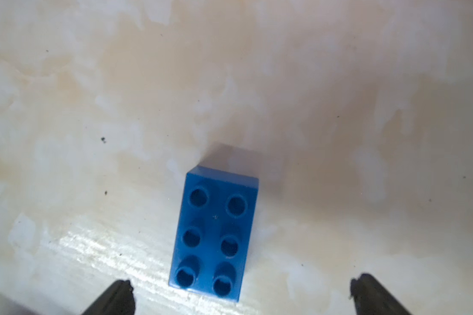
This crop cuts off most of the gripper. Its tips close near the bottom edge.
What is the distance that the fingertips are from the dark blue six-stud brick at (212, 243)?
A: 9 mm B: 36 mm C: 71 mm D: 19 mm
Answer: B: 36 mm
